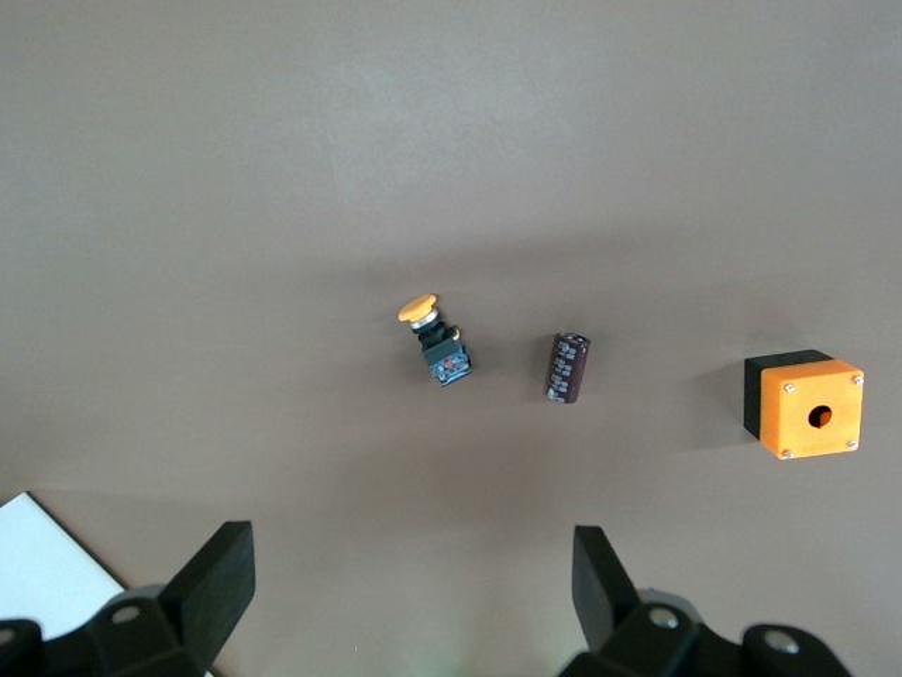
Query: How far away along the pointing direction is the yellow-orange cap from the gripper fingertips? [cm] Tell me briefly.
Result: Estimated 32.7 centimeters.
Query: Sighting down the gripper, is the yellow-orange cap within 4 centimeters of that line?
Result: No.
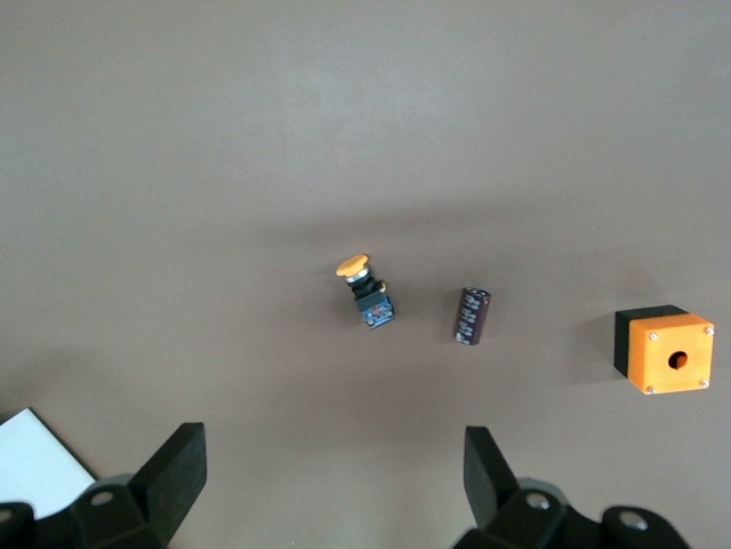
Query: How far away along the pointing direction is the yellow-orange cap from the gripper fingertips? [cm] Tell me briefly.
Result: Estimated 32.7 centimeters.
Query: Sighting down the gripper, is the yellow-orange cap within 2 centimeters of that line?
Result: No.
